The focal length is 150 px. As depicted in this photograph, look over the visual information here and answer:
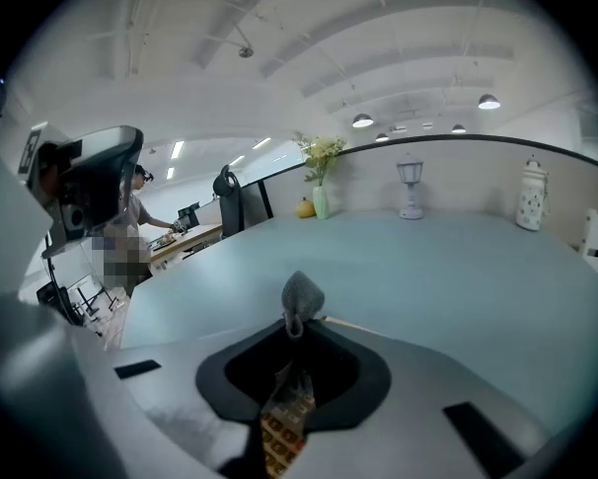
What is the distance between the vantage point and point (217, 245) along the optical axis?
2.005ft

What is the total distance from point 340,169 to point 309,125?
4054 millimetres

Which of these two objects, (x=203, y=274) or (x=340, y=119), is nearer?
(x=203, y=274)

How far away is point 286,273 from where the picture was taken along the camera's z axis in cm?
28.5

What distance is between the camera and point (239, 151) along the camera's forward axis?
4.629 metres

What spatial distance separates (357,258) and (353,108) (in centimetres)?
588.7

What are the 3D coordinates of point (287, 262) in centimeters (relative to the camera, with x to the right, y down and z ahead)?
(-2.5, 5.1, 32.7)

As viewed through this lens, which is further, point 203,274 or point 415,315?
point 203,274

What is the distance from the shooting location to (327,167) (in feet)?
1.670

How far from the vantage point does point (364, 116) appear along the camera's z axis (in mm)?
2605

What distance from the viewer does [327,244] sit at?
0.362 metres

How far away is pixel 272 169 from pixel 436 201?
5.945 meters

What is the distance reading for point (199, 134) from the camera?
1873mm

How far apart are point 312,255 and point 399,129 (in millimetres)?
6114

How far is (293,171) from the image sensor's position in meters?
0.721

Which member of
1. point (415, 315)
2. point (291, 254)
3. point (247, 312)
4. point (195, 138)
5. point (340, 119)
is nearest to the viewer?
point (415, 315)

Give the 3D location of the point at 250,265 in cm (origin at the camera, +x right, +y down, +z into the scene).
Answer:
(-12.1, 6.3, 35.5)
